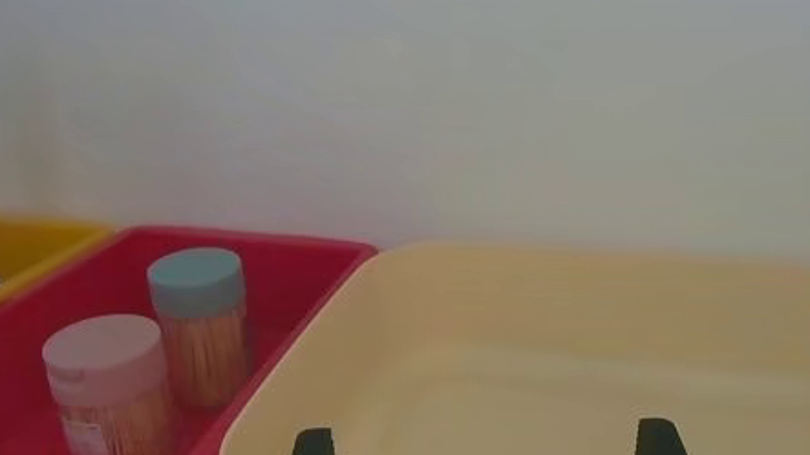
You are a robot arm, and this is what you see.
Find the true width of the grey-blue lid at (198,284).
Options: 3 cm | 2 cm | 5 cm
5 cm
Checking: how far is the grey-blue lid at (198,284) from my camera right now?
Options: 73 cm | 37 cm
37 cm
